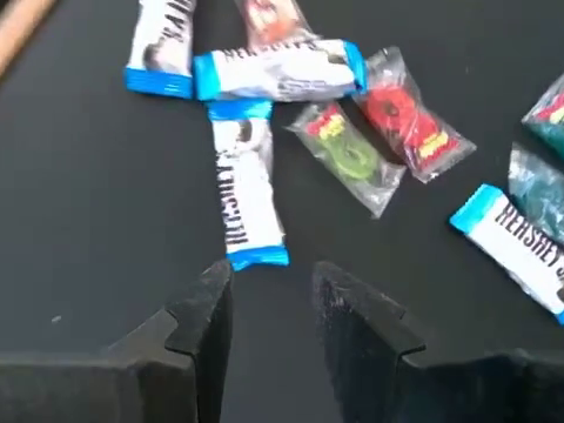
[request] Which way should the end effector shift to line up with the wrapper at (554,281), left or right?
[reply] Right.
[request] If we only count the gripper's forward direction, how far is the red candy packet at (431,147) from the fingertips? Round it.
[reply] 5 inches.
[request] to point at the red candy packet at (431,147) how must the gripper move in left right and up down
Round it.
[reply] Right by 4 inches, then up by 1 inch.
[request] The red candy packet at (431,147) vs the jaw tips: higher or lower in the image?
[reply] The red candy packet at (431,147) is higher in the image.
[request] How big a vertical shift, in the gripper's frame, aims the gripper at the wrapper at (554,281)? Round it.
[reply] Down by 2 inches.
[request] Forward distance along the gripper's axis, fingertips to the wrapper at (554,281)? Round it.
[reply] 4 inches.
